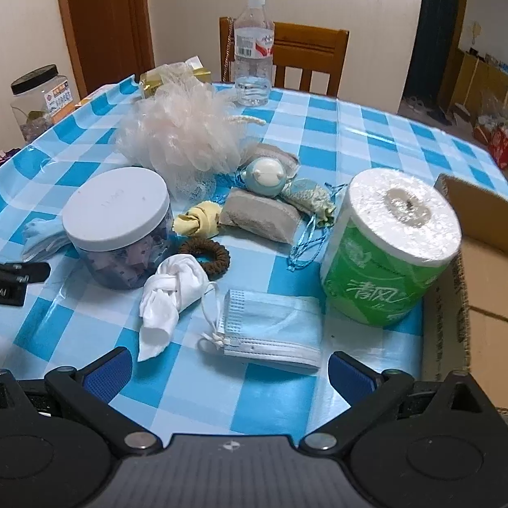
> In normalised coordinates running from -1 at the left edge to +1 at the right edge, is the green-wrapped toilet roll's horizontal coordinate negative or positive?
positive
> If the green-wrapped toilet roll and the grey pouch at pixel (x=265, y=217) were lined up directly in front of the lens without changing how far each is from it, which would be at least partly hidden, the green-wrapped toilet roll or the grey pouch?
the grey pouch
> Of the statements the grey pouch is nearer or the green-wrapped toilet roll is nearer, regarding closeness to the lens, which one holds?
the green-wrapped toilet roll is nearer
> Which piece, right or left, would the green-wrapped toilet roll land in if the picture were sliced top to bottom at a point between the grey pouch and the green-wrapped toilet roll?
right
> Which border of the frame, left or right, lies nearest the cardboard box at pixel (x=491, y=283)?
right
